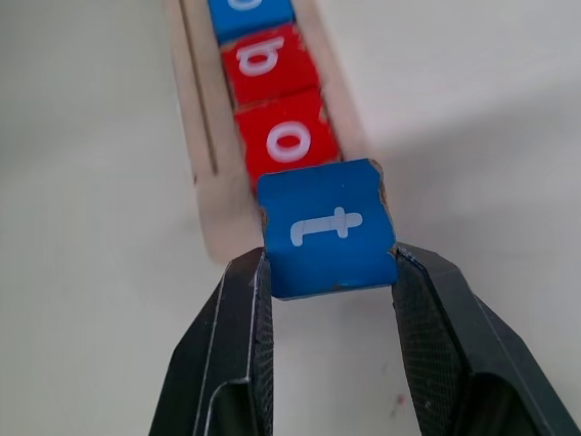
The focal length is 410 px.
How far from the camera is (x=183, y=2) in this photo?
165mm

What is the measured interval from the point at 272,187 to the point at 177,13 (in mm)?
102

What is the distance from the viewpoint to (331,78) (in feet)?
0.489

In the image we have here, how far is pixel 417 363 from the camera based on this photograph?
0.080 meters

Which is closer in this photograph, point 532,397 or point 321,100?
point 532,397

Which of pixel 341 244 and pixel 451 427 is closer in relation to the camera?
pixel 451 427

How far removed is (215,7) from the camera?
0.156 m

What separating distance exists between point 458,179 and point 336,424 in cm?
9.1

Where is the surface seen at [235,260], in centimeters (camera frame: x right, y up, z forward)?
(-1.3, -1.0, 9.4)

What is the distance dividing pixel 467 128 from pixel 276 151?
68 millimetres

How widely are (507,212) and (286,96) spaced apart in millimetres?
82

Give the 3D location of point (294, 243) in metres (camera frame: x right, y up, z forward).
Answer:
(0.001, -0.006, 0.096)

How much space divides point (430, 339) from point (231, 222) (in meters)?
0.077

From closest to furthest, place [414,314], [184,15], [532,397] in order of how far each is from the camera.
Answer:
[532,397]
[414,314]
[184,15]

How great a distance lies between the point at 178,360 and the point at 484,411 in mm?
47

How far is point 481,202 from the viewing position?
130 mm

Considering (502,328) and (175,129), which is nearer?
(502,328)

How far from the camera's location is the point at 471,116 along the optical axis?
14.3cm

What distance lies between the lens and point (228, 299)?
2.91 inches

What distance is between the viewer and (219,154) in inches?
5.52

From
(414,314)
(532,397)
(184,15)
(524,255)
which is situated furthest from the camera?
(184,15)

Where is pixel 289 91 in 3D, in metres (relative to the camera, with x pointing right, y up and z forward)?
(0.000, 0.043, 0.141)

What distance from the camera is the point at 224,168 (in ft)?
0.453
